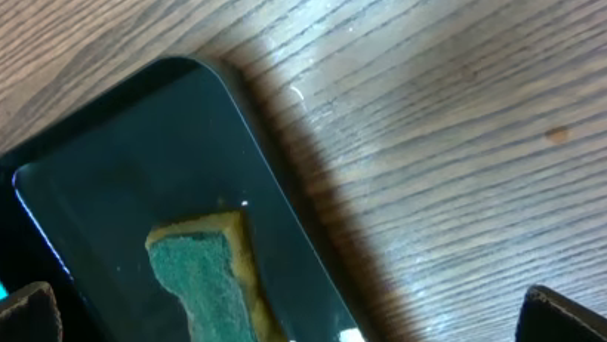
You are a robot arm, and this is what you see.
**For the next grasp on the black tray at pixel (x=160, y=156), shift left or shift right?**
Left

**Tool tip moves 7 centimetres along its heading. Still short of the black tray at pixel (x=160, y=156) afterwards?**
Yes

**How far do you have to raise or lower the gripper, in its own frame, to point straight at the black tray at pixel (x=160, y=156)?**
5.1 centimetres down

